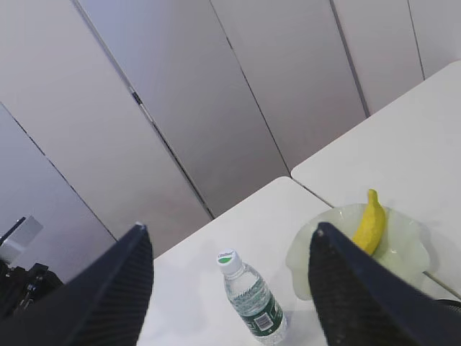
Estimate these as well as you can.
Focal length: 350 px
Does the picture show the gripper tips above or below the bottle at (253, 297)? In the picture, the gripper tips are above the bottle at (253, 297).
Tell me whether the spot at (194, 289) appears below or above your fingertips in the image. In the image, the spot at (194, 289) is below the fingertips.
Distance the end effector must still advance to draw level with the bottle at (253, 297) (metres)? Around 0.289 m forward.
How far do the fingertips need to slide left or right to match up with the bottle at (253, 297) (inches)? It comes to 1.6 in right.
